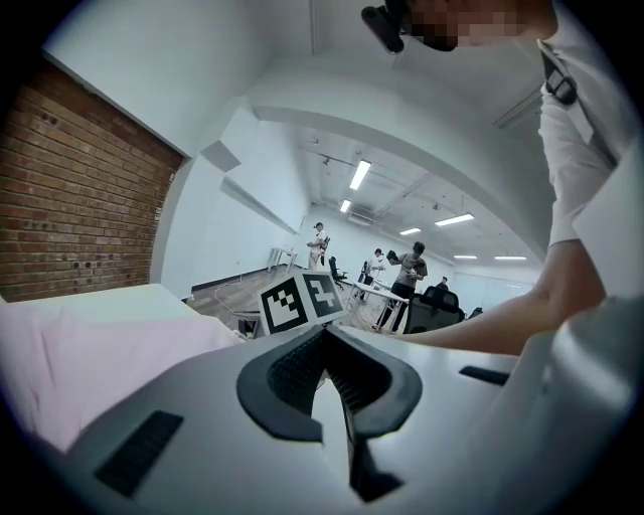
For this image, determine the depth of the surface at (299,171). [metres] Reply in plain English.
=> I'd say 3.63 metres.
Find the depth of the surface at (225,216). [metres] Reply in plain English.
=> 1.87 metres.
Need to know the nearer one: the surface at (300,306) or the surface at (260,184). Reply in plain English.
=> The surface at (300,306), I think.
